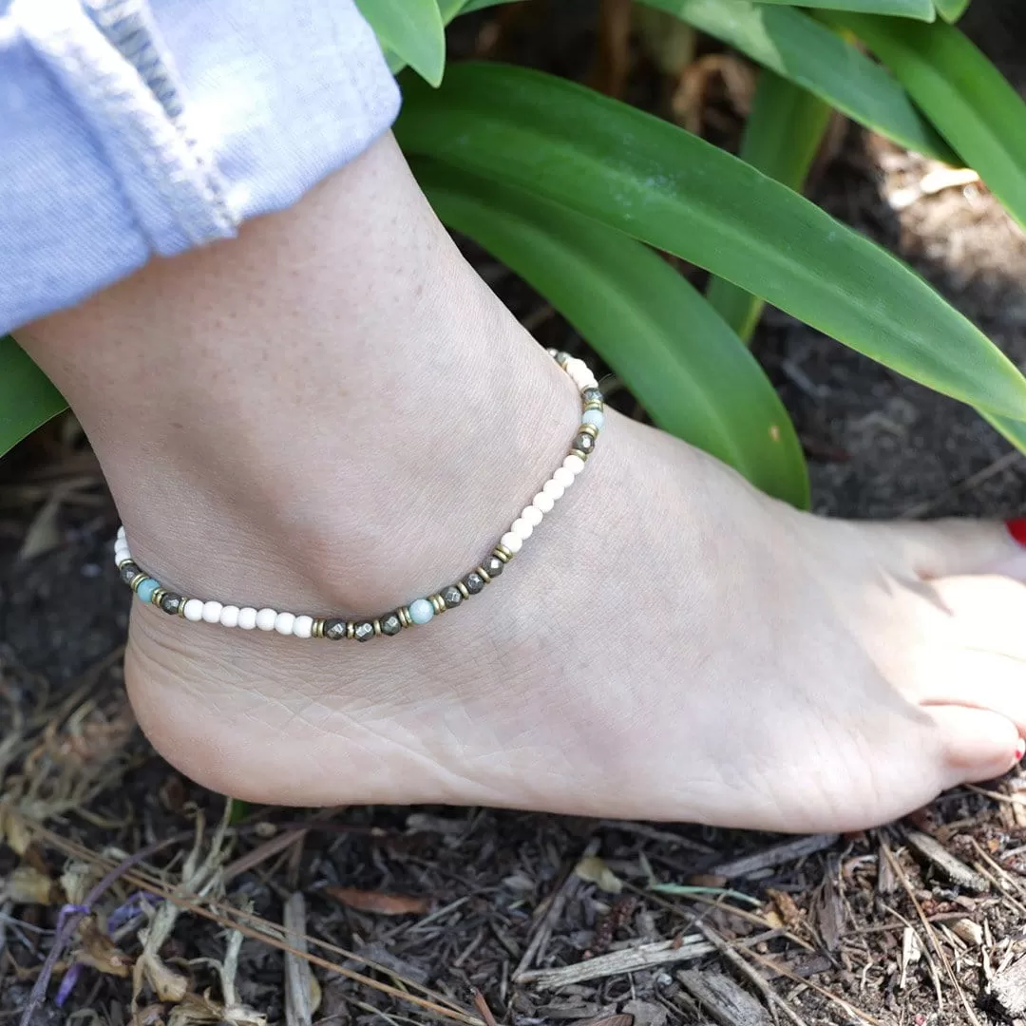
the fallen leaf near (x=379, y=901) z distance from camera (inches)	15.4
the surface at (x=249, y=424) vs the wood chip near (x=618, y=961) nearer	surface at (x=249, y=424)
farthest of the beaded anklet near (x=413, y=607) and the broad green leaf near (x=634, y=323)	broad green leaf
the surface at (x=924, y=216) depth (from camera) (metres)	0.516
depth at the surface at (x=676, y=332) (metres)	0.408
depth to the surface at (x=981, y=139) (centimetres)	39.0
